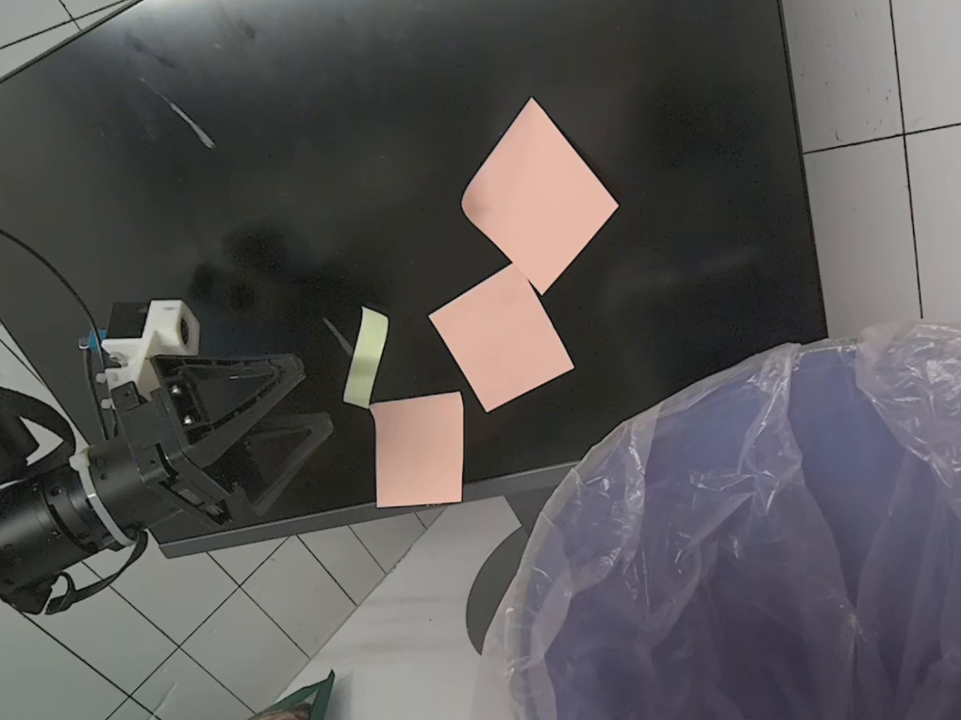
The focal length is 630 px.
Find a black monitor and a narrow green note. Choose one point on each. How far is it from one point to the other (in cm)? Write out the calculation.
Black monitor: pixel (372, 114), depth ≈ 38.5 cm
Narrow green note: pixel (368, 357), depth ≈ 47.0 cm
Gap across the image ≈ 13.1 cm
Depth gap = 47.0 - 38.5 = 8.5 cm
Distance = √(gap across the image² + depth gap²) = √(13.1² + 8.5²) = 15.6 cm
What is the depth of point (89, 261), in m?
0.481
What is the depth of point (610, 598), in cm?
30.5
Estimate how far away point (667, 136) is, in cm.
36.0
